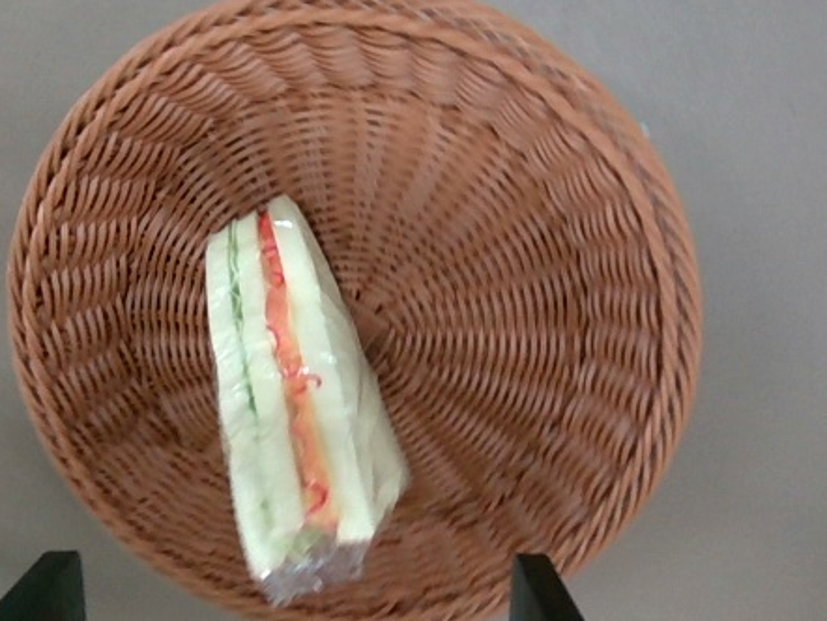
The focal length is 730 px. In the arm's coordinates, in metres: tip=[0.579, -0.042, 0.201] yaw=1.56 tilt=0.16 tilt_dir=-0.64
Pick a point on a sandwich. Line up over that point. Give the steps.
Sandwich: at (294, 406)
Where the gripper would land: (351, 380)
Error right in the image ≈ -0.020 m
Error up in the image ≈ -0.008 m
Image right, in the arm's axes = (cos(yaw), sin(yaw)) = (cos(1.56), sin(1.56)) = (0.011, 1.000)
Image up, in the arm's axes = (-sin(yaw), cos(yaw)) = (-1.000, 0.011)
Move = error right × image right + error up × image up = -0.020 × (0.011, 1.000) + (-0.008) × (-1.000, 0.011) = (0.008, -0.020) m
Goal = tip + move = (0.579, -0.042) + (0.008, -0.020) = (0.587, -0.062) m
Length of the move = √(0.008² + (-0.020)²) = 0.022 m
Lined up to begin with (within 0.02 m)? 0.022 ≥ 0.02, so no
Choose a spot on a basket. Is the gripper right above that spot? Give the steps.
Basket: at (539, 247)
Where the gripper would land: (351, 380)
Error right in the image ≈ 0.079 m
Error up in the image ≈ 0.039 m
Image right, in the arm's axes = (cos(yaw), sin(yaw)) = (cos(1.56), sin(1.56)) = (0.011, 1.000)
Image up, in the arm's axes = (-sin(yaw), cos(yaw)) = (-1.000, 0.011)
Move = error right × image right + error up × image up = 0.079 × (0.011, 1.000) + 0.039 × (-1.000, 0.011) = (-0.038, 0.079) m
Goal = tip + move = (0.579, -0.042) + (-0.038, 0.079) = (0.541, 0.037) m
Length of the move = √((-0.038)² + 0.079²) = 0.088 m
Lined up (within 0.02 m)? 0.088 ≥ 0.02, so no
